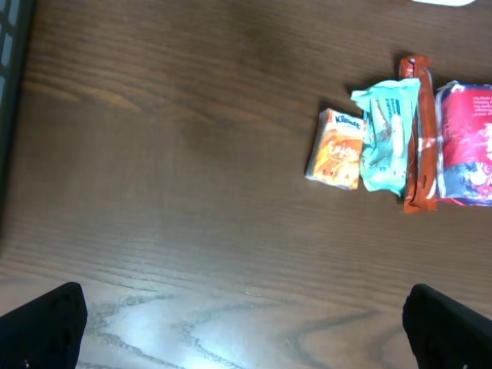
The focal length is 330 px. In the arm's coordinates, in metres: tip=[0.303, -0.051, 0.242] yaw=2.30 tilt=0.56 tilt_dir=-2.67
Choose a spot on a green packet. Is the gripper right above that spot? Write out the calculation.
Green packet: at (386, 101)
Spot straight below the gripper: (203, 238)
Offset right in the image: about 0.178 m
Offset up in the image: about 0.140 m
Image right, in the arm's axes = (cos(yaw), sin(yaw)) = (cos(2.30), sin(2.30)) = (-0.666, 0.746)
Image up, in the arm's axes = (-sin(yaw), cos(yaw)) = (-0.746, -0.666)
Move = offset right * image right + offset up * image up = 0.178 * (-0.666, 0.746) + 0.140 * (-0.746, -0.666) = (-0.223, 0.040) m
New position = tip + move = (0.303, -0.051) + (-0.223, 0.040) = (0.080, -0.011) m
Length of the move = sqrt((-0.223)^2 + 0.040^2) = 0.227 m
Lined up (within 0.02 m)? 0.227 >= 0.02, so no
